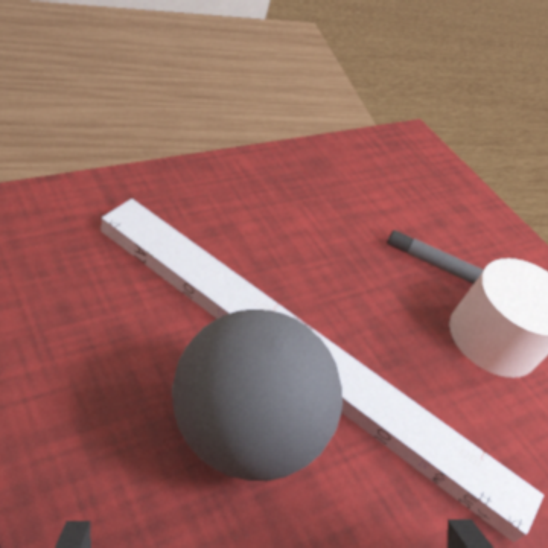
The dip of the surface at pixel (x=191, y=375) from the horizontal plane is 63°.
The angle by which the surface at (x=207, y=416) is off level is 66°.
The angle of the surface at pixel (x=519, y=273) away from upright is 90°.
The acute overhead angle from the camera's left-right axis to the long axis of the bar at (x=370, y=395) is 35°.
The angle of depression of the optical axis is 45°.
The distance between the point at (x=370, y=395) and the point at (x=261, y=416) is 9.2 cm.
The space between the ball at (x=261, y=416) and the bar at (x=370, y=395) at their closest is 1.6 cm.
